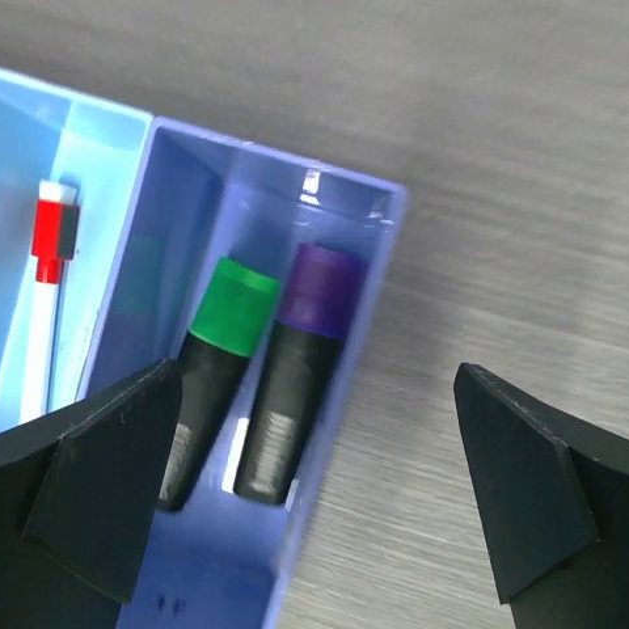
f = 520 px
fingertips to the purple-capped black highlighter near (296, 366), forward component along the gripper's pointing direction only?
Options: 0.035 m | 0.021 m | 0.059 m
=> 0.021 m
